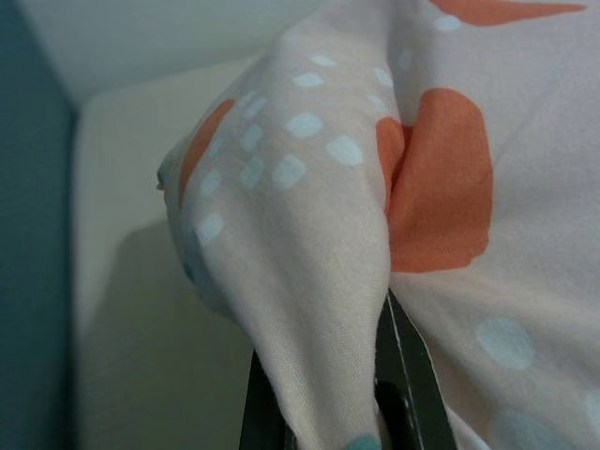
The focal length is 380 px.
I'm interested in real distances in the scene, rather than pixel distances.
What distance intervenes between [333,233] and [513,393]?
0.155ft

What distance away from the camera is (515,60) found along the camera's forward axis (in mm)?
109

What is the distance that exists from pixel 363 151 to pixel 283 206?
0.077 feet

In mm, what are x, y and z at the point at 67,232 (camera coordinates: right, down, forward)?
(-297, 13, 483)

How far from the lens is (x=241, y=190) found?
89mm

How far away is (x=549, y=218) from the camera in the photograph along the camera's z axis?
0.093m

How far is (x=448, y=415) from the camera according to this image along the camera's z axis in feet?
0.215

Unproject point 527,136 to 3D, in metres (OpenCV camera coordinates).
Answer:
(0.059, -0.022, 0.100)

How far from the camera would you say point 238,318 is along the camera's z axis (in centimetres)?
7.0

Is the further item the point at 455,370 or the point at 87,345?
the point at 87,345

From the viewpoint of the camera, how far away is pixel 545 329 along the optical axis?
7.8 centimetres

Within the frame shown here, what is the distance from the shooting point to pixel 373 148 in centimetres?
9.2

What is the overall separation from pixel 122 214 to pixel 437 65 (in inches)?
18.00

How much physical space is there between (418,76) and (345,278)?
0.076 meters

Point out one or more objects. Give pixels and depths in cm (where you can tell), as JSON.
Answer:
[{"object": "bed", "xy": [141, 328]}, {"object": "pillow", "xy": [310, 207], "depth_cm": 7.6}]

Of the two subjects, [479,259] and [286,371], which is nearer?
[286,371]

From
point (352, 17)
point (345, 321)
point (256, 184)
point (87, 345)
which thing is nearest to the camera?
point (345, 321)

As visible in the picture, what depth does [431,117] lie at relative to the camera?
0.102m
